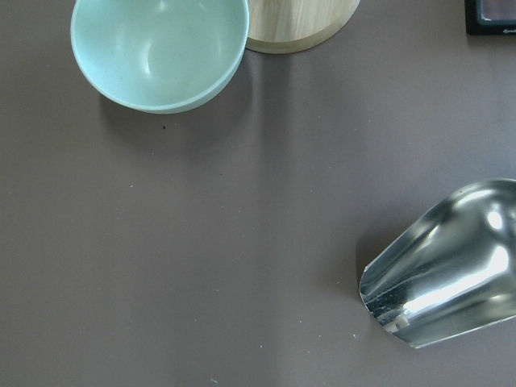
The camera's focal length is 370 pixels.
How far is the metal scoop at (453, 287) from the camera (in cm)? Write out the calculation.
True size ≈ 9.8 cm
Endpoints: (429, 210), (468, 332)
Size in pixels = √((468 − 429)² + (332 − 210)²) = 128 px
Depth = focal length × true size / size in pixels = 370 × 9.8 / 128 = 28.3 cm
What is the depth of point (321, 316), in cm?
30.4
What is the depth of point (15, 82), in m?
0.34
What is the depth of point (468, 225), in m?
0.28
